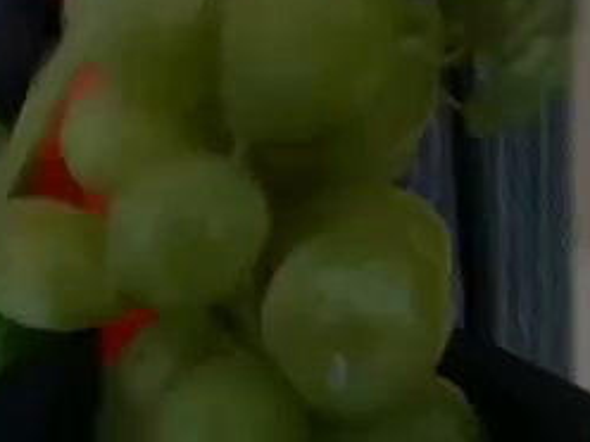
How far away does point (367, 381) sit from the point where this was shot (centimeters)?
roughly 8.7 cm
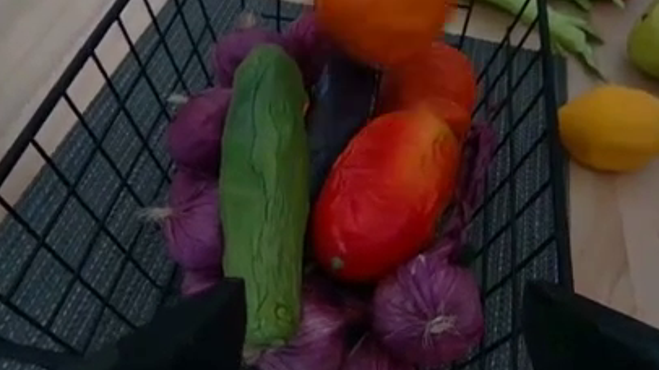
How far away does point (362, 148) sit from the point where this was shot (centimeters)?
roughly 25.5 cm
